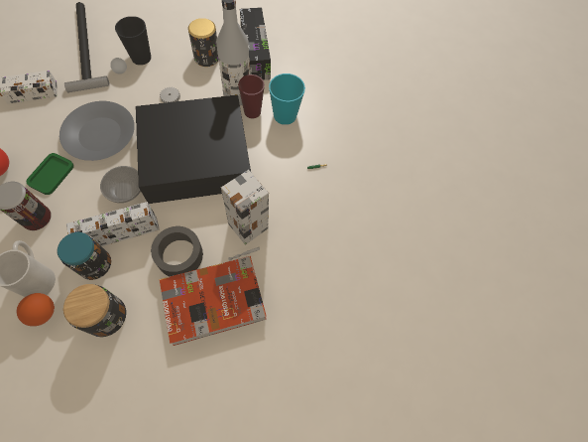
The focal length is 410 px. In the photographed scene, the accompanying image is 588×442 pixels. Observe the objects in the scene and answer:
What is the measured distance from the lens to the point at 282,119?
1.077 meters

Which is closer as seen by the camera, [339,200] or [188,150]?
[188,150]

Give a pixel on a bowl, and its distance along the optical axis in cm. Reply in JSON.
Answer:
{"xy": [120, 184], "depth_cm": 99.2}

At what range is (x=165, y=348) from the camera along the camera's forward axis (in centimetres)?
85.0

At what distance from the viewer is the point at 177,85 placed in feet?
3.712

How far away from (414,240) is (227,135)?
515 millimetres

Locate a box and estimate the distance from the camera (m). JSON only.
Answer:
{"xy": [256, 42], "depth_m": 1.114}

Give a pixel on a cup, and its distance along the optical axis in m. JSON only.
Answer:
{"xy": [136, 43], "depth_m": 1.074}

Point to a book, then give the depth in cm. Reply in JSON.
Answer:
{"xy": [211, 300], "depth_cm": 86.1}

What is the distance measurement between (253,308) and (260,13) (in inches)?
32.88

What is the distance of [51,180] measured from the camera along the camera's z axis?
0.985 m

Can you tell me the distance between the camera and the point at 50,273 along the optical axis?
873 millimetres

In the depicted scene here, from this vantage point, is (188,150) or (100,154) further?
(100,154)

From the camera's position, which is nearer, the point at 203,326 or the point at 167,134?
the point at 203,326

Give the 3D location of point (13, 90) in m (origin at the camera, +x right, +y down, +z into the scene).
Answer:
(-0.728, -0.338, 1.037)

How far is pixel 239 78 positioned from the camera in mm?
1025

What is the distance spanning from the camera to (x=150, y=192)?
0.931 meters

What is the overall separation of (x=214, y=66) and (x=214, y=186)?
16.61 inches

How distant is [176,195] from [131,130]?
231mm

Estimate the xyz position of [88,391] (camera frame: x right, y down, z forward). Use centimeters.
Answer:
(-40.8, 33.8, 80.7)

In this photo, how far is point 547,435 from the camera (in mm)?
833
